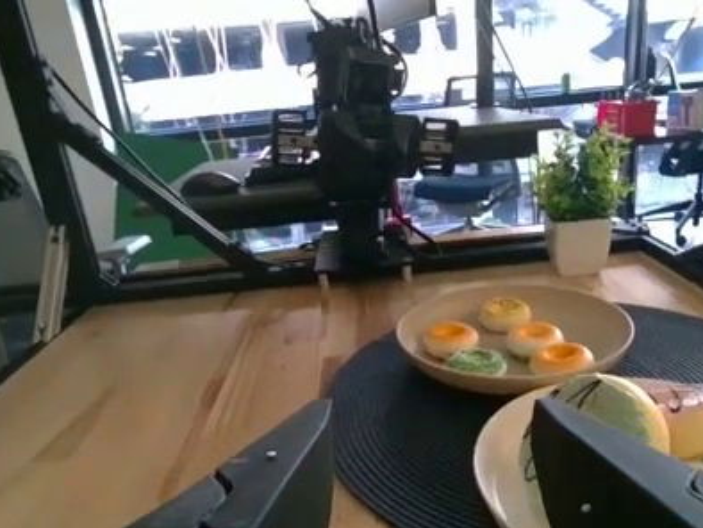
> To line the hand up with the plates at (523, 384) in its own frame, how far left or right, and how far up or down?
86 mm right, 134 mm down
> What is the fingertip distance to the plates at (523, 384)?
Around 324 mm
